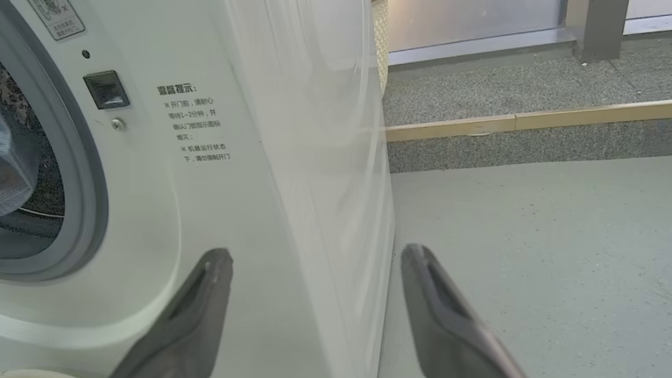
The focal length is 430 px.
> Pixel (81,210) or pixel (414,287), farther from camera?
Pixel (81,210).
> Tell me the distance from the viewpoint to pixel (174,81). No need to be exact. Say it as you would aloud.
Two hundred thirty-one millimetres.
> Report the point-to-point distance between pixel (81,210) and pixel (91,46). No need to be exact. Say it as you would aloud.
One hundred forty-four millimetres.
